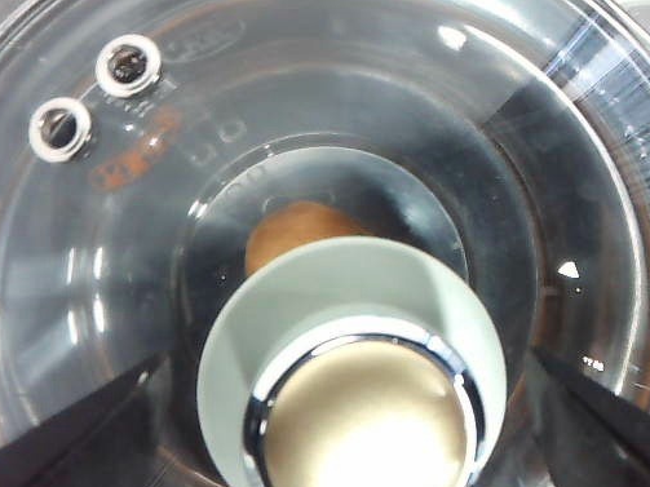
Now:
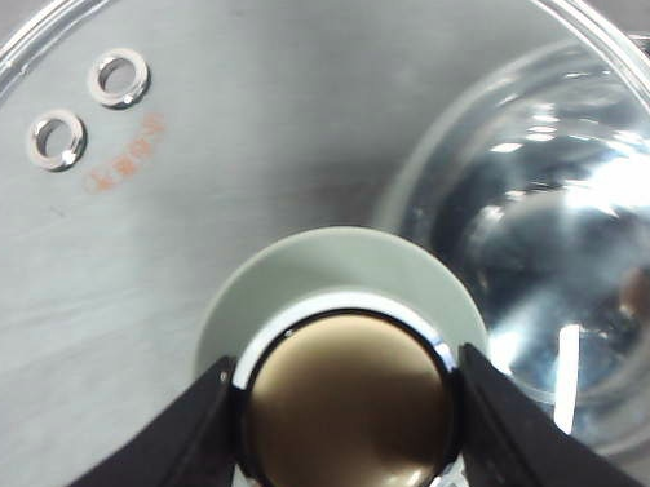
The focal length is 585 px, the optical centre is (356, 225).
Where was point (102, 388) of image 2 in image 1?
out of view
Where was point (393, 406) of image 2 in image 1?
on the gripper
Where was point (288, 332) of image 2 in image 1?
moved
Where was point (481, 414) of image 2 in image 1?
on the gripper
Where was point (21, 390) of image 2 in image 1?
out of view
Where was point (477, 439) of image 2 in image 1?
on the gripper
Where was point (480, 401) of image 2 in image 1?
on the gripper
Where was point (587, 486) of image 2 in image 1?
on the gripper
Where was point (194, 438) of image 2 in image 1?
on the gripper
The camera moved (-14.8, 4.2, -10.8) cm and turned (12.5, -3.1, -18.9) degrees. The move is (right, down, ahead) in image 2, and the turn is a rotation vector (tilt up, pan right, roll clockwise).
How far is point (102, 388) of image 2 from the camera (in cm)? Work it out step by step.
Match in image 1: out of view, so can't triangulate
Estimated depth: about 38.9 cm
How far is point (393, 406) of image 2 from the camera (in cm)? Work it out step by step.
Match in image 1: it moves with the camera, so can't triangulate
Estimated depth: about 9.0 cm
